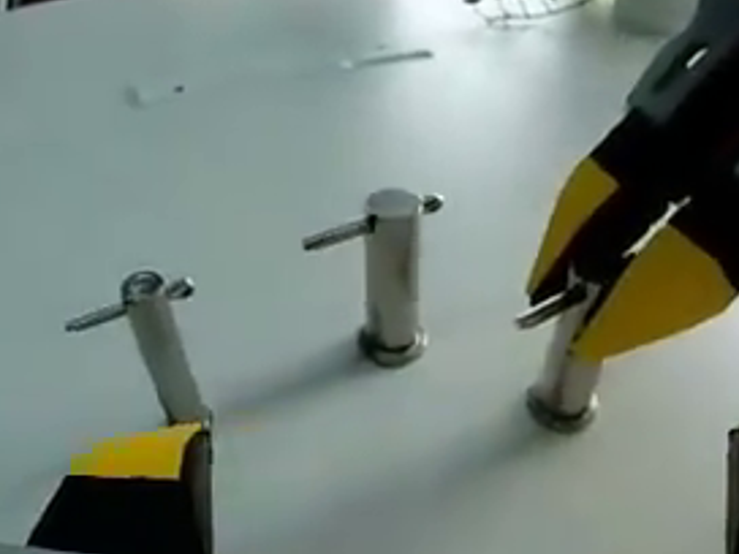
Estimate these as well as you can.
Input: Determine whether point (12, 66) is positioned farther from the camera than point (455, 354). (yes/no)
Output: Yes
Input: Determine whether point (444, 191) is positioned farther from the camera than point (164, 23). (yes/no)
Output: No
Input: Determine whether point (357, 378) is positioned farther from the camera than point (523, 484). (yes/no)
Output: Yes
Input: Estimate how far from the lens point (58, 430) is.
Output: It's about 18.3 cm away.
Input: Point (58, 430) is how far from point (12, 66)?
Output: Just about 50.9 cm.
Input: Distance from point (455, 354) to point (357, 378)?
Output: Straight line: 4.0 cm.
